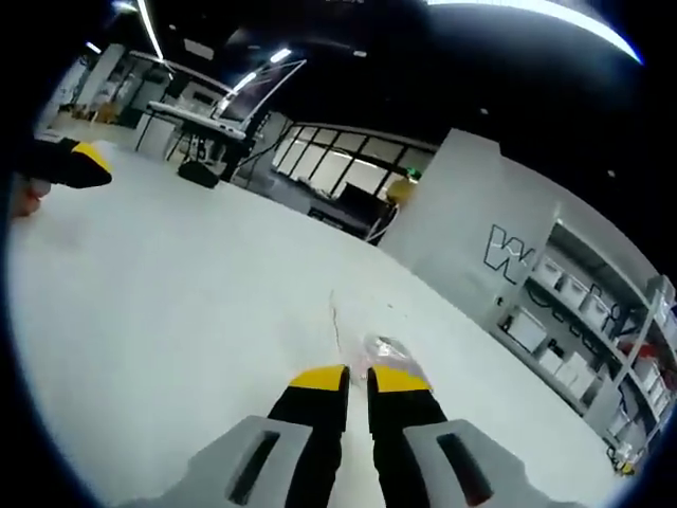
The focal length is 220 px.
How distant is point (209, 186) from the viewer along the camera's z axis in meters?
0.378

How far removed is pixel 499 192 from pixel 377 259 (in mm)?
2308

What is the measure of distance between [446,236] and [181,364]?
267.9cm

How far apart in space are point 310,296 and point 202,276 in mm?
122

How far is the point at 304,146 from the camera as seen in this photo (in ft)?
15.866

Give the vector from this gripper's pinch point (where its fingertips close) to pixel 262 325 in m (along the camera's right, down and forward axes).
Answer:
(-0.079, -0.008, 0.031)

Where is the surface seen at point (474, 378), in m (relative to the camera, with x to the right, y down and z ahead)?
(0.189, 0.175, 0.272)

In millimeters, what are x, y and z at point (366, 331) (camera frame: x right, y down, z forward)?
(18, 77, 245)

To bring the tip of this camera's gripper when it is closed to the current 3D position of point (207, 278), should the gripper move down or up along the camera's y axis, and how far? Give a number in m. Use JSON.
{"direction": "up", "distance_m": 0.043}

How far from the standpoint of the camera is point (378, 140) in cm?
384.4

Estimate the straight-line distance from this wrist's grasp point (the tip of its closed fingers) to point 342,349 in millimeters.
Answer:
67

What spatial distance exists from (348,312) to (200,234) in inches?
7.96

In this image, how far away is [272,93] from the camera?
38.8 centimetres

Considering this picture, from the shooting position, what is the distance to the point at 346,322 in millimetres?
241

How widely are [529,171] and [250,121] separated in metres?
2.936

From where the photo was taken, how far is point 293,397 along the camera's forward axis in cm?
7.1

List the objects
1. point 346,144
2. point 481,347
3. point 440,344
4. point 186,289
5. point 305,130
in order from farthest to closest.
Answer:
1. point 305,130
2. point 346,144
3. point 481,347
4. point 440,344
5. point 186,289

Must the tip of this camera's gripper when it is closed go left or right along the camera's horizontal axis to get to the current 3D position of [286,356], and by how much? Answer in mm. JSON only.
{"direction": "left", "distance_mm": 56}

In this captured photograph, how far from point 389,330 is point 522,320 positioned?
2008 mm

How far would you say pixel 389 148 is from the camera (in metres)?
3.670

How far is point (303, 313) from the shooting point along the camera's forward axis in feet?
0.684

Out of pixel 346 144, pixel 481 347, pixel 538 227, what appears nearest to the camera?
pixel 481 347

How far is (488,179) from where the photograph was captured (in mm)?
2200

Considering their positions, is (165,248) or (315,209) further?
(315,209)

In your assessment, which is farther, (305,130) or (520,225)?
(305,130)

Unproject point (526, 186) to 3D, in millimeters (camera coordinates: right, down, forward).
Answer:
(2081, -915, 1927)

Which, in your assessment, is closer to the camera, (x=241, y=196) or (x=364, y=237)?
(x=241, y=196)
